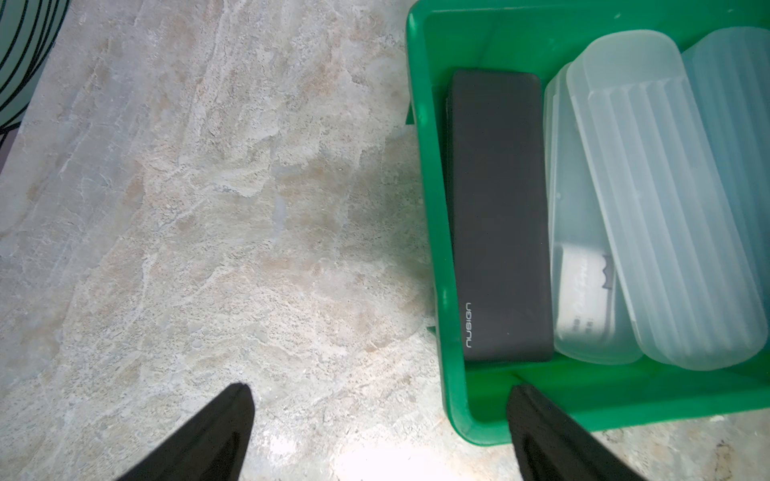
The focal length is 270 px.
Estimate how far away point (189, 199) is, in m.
0.21
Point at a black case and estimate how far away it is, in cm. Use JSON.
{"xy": [495, 156], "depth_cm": 19.4}
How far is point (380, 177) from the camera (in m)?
0.22
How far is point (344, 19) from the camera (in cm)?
23.4
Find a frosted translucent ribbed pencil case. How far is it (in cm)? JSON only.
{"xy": [688, 284], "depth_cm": 18.3}
